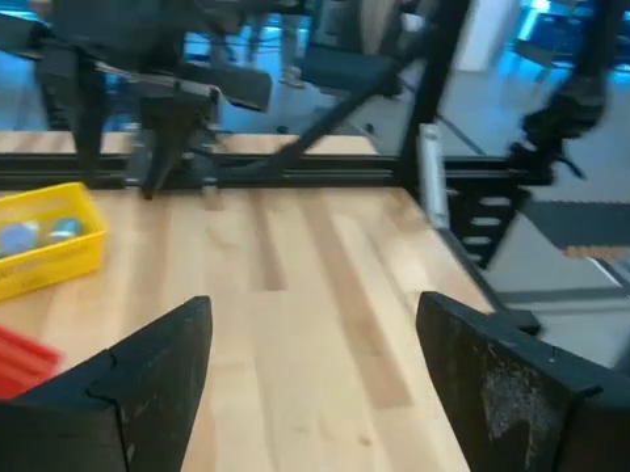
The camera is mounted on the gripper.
Depth comparison between pixel x=572, y=376 and pixel x=37, y=122: which is farther?

pixel x=37, y=122

What distance is there between pixel x=37, y=122 and pixel x=96, y=122? A rough figure will do.

2626 millimeters

Measure pixel x=116, y=148 to pixel x=414, y=379, straight line. A rough figure will do.

558 millimeters

Pixel x=414, y=379 and pixel x=96, y=122: which one is nearer to the camera?

pixel x=96, y=122

how far away is pixel x=601, y=207 from the camera in this shot
A rough figure will do.

2402 millimeters

